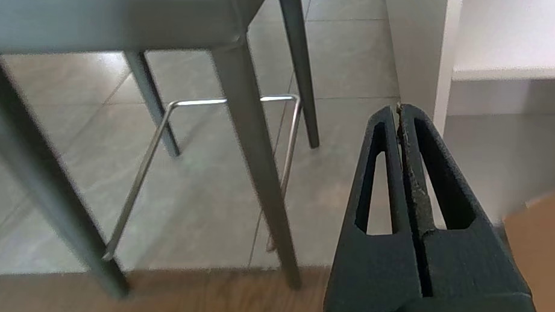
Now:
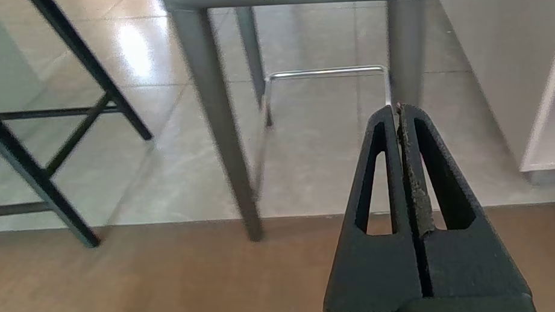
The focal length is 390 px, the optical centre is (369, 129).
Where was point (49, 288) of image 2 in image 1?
out of view
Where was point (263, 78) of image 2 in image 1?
[160, 107]
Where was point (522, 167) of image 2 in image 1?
hidden
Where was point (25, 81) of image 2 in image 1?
out of view
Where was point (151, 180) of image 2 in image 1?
[28, 218]
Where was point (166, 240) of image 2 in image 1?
[19, 294]
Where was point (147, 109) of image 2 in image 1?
[52, 133]
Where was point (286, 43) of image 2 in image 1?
hidden
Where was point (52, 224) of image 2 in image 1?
out of view
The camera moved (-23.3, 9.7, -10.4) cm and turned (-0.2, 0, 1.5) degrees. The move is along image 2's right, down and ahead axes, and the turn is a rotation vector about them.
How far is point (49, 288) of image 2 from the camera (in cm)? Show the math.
In image 1: out of view, so can't triangulate
Depth ~ 79.8 cm
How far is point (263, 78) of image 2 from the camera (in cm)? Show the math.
In image 1: (160, 107)
Lens distortion: small
Without the rotation = (160, 107) rotated by (0.2, 0, -1.5) degrees = (159, 111)
Parallax in x = 159 - 263 = -104 px
Pixels from centre = 159 - 369 = -210 px
Depth = (focal length * move right - pixels from centre * move ahead) / parallax = (390 * (-23.3) - (-210) * (-10.4)) / (-104) = (-9087 - 2184) / (-104) = -11271 / (-104) = 108.4 cm
